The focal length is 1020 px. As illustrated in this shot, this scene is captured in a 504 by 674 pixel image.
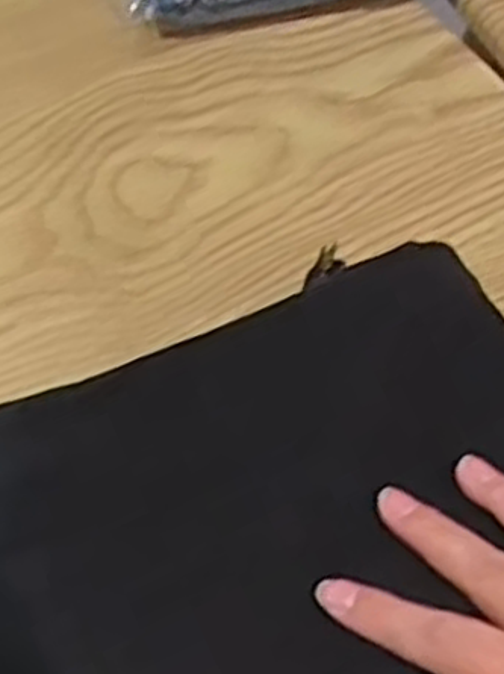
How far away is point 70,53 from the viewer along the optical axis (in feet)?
1.665

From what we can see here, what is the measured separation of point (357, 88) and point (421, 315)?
0.562 feet

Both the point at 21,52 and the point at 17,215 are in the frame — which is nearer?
the point at 17,215

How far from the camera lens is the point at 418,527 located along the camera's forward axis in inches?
13.32

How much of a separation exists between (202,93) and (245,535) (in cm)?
24.9

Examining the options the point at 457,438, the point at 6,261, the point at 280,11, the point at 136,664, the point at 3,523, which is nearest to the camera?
the point at 136,664

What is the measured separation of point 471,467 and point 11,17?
330mm

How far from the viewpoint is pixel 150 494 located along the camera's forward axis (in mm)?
333

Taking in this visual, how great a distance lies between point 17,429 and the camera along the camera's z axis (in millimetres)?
341

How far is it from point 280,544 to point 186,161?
0.677 ft

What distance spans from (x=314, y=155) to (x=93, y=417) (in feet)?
0.636

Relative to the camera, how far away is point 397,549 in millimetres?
341

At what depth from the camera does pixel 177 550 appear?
0.322 m

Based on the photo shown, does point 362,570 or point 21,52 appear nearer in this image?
point 362,570

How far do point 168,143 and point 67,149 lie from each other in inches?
1.85

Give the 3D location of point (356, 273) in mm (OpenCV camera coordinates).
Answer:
(40, -24, 390)

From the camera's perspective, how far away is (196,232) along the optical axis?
44.7 centimetres

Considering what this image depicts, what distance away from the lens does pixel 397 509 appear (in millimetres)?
345

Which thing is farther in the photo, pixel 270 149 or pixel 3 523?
pixel 270 149

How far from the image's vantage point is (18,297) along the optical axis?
0.423 m

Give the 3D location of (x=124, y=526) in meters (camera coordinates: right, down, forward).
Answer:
(-0.041, 0.060, 0.324)

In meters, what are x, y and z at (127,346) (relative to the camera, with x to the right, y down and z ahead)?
(-0.050, 0.004, 0.410)

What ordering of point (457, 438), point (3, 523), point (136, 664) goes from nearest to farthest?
point (136, 664), point (3, 523), point (457, 438)
